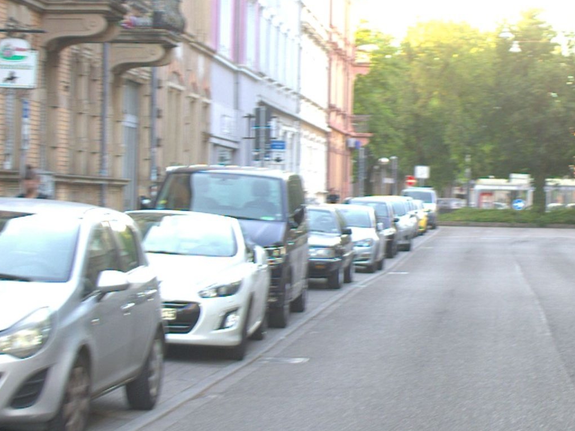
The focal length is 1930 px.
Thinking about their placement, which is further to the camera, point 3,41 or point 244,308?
point 3,41

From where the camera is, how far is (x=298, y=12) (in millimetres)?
65211

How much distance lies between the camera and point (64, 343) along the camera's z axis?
11.2m

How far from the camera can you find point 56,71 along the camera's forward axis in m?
27.4

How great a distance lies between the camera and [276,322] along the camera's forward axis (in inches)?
805

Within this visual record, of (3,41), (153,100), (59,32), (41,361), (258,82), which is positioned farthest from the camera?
(258,82)

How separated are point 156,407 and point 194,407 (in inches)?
30.3

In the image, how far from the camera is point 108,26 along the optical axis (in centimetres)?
3105

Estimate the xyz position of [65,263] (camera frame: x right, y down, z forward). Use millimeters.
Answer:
(-1481, 320, 12818)

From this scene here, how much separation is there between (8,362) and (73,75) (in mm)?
21822

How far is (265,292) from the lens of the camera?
18.7 meters

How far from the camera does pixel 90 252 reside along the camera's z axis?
12.8m

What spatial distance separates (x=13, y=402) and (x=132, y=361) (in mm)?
1681

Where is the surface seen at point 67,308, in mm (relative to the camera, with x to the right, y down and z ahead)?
(-1308, 551, 11426)

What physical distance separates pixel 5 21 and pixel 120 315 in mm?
16217

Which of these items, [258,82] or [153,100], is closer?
[153,100]

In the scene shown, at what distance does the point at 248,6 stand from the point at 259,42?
177 centimetres

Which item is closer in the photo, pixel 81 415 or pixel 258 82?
pixel 81 415

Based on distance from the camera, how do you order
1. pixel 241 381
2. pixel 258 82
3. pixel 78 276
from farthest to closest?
pixel 258 82
pixel 241 381
pixel 78 276

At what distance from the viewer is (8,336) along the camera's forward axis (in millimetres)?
10948

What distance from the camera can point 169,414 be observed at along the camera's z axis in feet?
45.9

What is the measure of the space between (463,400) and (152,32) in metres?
22.1

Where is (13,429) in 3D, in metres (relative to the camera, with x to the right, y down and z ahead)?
(-1.55, 1.20, 10.88)
